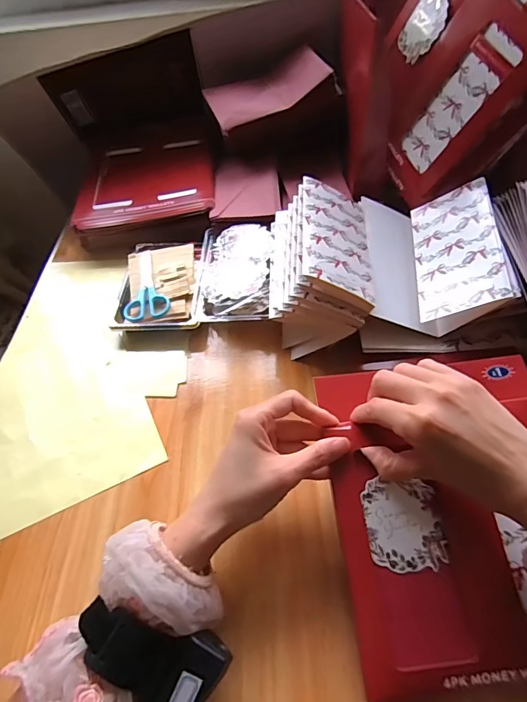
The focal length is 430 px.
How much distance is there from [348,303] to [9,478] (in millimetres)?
379

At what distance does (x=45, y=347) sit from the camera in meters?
0.525

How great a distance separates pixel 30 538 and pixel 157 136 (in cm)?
62.2

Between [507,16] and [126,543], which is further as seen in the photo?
[507,16]

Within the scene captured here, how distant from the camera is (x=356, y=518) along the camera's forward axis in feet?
1.062

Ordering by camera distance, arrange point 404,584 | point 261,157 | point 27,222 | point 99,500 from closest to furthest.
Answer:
1. point 404,584
2. point 99,500
3. point 261,157
4. point 27,222

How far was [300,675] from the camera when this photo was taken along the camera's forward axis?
30.8 cm

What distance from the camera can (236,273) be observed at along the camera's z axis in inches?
20.62

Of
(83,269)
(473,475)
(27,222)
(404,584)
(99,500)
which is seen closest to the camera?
(473,475)

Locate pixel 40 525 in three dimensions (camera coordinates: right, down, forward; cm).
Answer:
(-20.8, 16.2, 39.6)

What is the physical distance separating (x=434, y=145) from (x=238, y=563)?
1.636 ft

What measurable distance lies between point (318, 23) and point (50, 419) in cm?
69.1

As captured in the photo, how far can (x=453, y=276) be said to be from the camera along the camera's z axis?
445 mm

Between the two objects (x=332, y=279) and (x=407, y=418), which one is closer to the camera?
(x=407, y=418)

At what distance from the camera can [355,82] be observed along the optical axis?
59.3cm

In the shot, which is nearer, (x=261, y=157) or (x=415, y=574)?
(x=415, y=574)

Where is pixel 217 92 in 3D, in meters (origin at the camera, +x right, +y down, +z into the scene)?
(-0.072, -0.405, 0.666)

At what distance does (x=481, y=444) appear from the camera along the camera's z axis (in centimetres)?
27.4

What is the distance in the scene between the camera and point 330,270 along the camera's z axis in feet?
1.385

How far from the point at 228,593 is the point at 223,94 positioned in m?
0.673

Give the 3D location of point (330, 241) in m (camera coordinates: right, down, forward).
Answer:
(0.071, -0.116, 0.450)

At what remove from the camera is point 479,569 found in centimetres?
30.9

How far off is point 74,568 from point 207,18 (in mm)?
735
